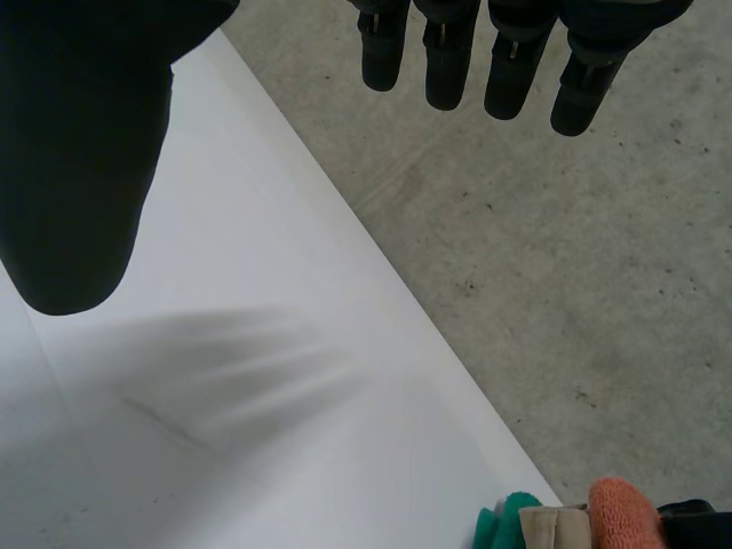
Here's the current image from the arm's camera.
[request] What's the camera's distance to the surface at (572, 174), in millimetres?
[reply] 601 mm.
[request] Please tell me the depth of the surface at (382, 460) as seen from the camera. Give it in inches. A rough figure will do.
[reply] 12 in.
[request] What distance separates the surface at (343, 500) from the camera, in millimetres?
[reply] 256 mm.
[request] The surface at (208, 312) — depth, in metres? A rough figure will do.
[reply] 0.27 m.
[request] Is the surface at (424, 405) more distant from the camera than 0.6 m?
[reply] No.
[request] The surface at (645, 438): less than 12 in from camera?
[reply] No.
